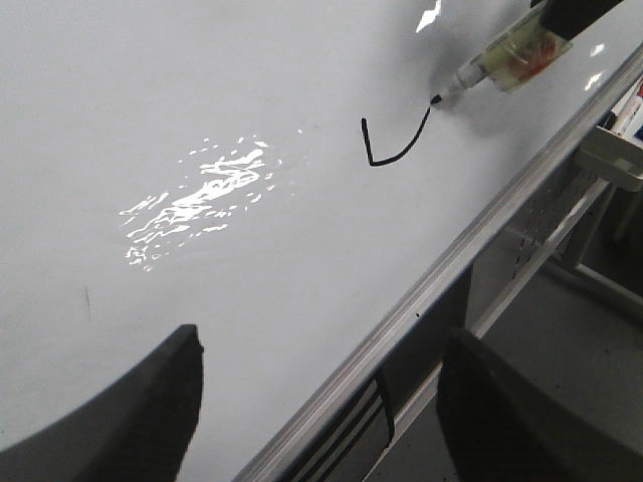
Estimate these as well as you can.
The 3D distance between the point at (33,111) and the point at (192,366) comes to 17.6 centimetres.
From the viewpoint of this photo, the point at (586,168) is 61.0 centimetres away.
Of the point at (192,366) and the point at (617,249), the more distant from the viewpoint is the point at (617,249).
From the viewpoint of this photo, the point at (281,255) is 28.4 centimetres away.
The point at (33,111) has a depth from the camera of 22.3 centimetres.
The point at (281,255) lies at a distance from the point at (617,249) of about 115.7 centimetres.
Measured from the camera, the point at (398,162) is 32.0 centimetres away.
